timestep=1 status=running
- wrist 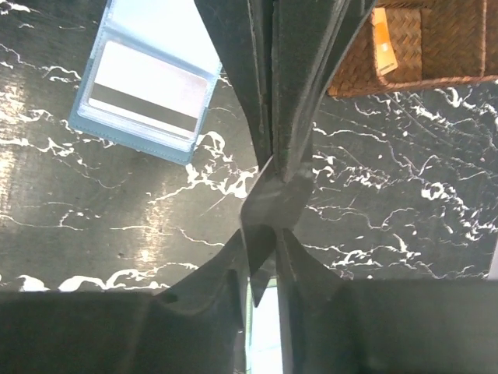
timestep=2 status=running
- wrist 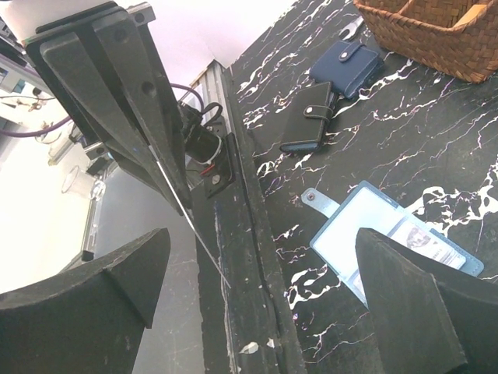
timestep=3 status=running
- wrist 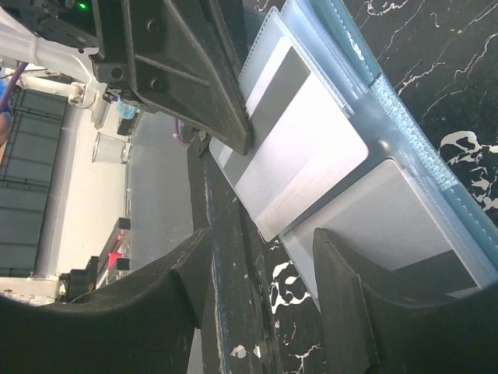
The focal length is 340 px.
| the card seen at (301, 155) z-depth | 5.2 inches. |
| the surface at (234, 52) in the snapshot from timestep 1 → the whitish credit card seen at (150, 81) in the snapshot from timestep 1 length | 7.4 inches. |
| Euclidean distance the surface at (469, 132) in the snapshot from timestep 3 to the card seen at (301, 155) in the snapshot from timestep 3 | 4.5 inches. |
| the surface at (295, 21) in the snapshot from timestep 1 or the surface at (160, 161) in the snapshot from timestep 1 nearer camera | The surface at (295, 21) in the snapshot from timestep 1. |
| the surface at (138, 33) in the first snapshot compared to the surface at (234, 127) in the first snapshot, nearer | The surface at (138, 33) in the first snapshot. |
